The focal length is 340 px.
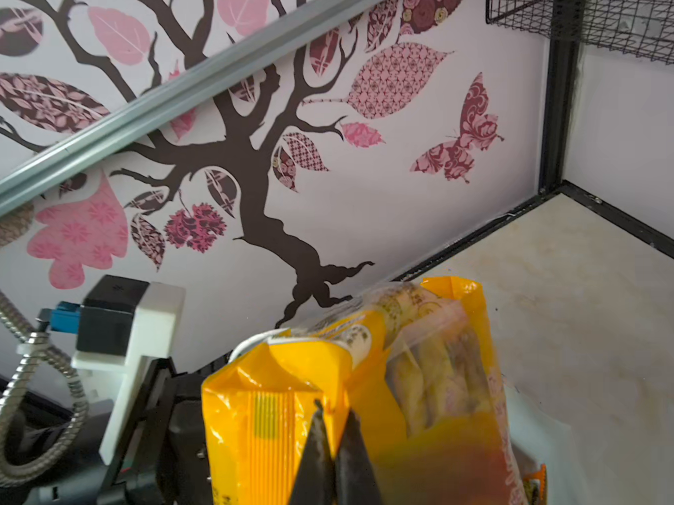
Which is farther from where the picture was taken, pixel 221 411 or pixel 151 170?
pixel 151 170

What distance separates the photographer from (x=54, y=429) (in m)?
0.21

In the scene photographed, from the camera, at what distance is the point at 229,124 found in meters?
0.44

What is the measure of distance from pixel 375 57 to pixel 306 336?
1.464 feet

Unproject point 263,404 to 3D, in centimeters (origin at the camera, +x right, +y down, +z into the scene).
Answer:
(-2.0, 3.9, 9.4)

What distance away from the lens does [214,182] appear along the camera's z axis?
476 millimetres

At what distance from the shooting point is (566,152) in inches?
25.46

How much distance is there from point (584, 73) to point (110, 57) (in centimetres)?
68.4

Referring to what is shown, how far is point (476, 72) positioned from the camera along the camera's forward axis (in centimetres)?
51.6

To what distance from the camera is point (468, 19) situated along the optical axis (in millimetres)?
463

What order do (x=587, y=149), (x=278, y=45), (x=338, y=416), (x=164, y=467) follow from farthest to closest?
(x=587, y=149), (x=278, y=45), (x=164, y=467), (x=338, y=416)

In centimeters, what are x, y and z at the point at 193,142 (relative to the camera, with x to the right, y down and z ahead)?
(-19.0, -13.7, 43.4)

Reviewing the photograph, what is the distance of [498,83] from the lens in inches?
21.36

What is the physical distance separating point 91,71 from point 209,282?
1.068ft

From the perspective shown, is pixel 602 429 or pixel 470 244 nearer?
pixel 602 429

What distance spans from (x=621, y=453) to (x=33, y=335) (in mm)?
561

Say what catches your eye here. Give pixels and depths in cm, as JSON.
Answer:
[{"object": "yellow packet", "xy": [428, 418], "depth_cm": 11.4}]

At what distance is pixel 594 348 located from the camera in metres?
0.47
